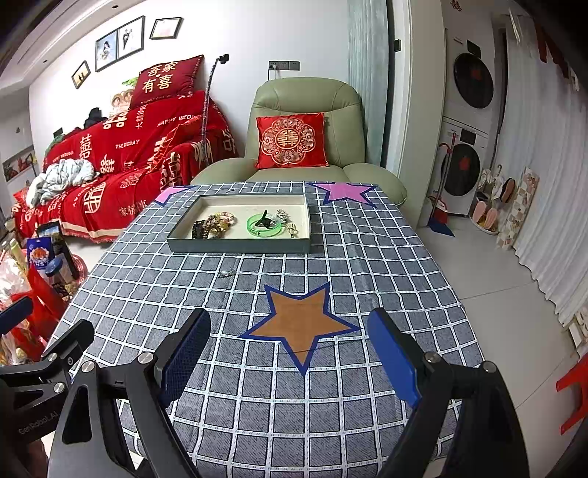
The z-distance from the camera to the spot at x=260, y=112 is 1.29 metres.
Between the spot at x=257, y=93 and the spot at x=233, y=432, the one closer to the camera is the spot at x=233, y=432.
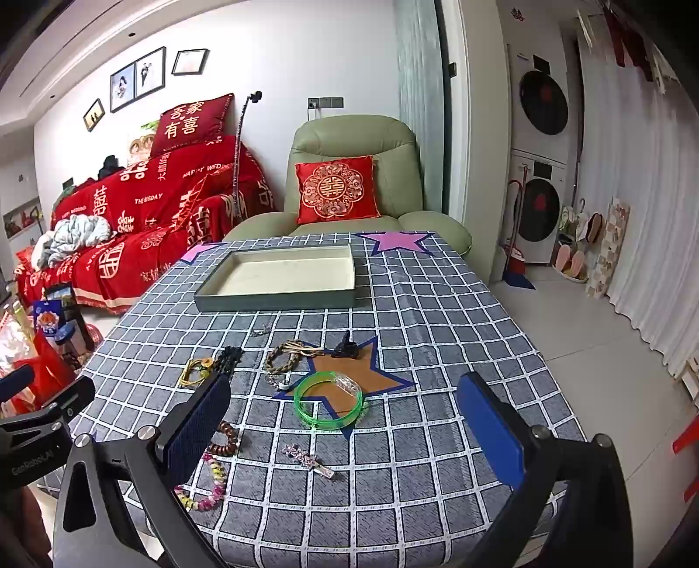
The z-distance from the camera to the spot at x=437, y=305 is 0.44 metres.
Between the spot at x=475, y=157 and the spot at x=483, y=358, the one closer to the camera is the spot at x=483, y=358.
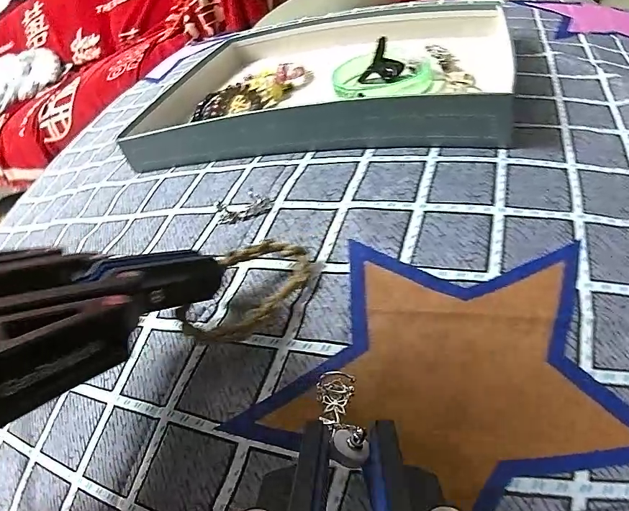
The z-distance from the camera to the spot at x=545, y=47 is 0.33 metres.
Between the spot at x=346, y=204 and the spot at x=12, y=382, the one closer to the camera is the spot at x=12, y=382.
